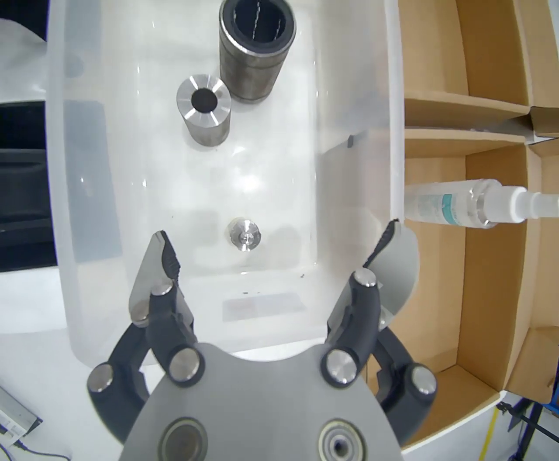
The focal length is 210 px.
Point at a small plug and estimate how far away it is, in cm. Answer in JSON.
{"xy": [243, 235], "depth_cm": 16.6}
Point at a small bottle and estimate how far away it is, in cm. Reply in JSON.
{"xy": [454, 204], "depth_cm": 16.4}
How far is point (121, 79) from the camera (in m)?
0.173
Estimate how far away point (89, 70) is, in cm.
11.9
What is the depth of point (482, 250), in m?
0.251
